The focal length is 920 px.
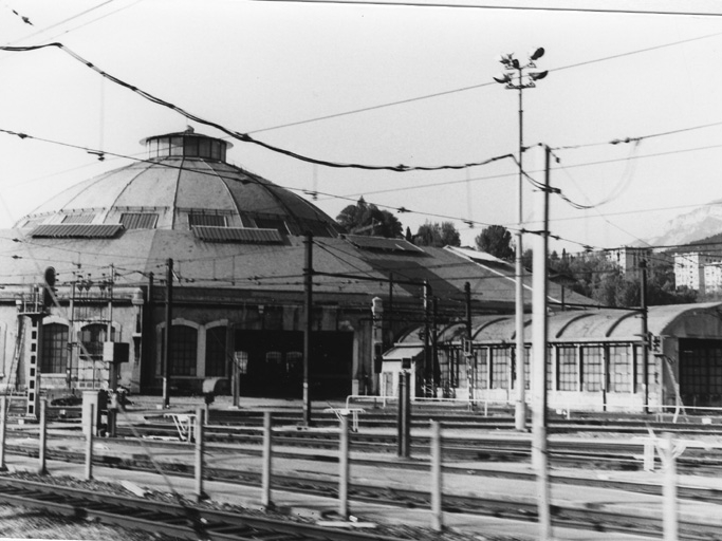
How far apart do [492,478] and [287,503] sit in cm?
458

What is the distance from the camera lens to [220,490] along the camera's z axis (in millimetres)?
14400

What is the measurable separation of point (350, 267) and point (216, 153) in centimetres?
2243

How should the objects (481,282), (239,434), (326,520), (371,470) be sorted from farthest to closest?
(481,282) → (239,434) → (371,470) → (326,520)

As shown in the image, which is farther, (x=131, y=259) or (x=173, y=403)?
(x=131, y=259)

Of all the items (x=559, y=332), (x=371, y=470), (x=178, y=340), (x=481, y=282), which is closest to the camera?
(x=371, y=470)

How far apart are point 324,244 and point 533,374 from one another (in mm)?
51167

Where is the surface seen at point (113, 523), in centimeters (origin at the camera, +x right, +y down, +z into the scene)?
(-320, 328, 1193)

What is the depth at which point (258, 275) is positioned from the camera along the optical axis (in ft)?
184

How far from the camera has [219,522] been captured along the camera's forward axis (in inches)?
460

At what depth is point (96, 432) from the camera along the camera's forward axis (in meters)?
24.3

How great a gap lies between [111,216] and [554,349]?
34073mm

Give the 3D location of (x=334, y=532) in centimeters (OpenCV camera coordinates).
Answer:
(-31, 302, 1064)

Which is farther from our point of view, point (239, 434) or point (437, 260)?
point (437, 260)

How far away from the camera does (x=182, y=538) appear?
11.1 metres

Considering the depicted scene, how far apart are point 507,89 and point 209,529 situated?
18485 mm

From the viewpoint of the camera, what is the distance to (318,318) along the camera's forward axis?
179 feet

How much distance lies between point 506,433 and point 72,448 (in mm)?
12055

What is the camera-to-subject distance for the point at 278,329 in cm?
5421

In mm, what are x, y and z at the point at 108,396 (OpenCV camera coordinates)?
(-6847, 3423, 24981)

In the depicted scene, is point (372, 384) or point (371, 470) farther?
point (372, 384)

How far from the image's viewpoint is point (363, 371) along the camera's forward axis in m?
54.7

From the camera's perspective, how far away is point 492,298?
6221 cm
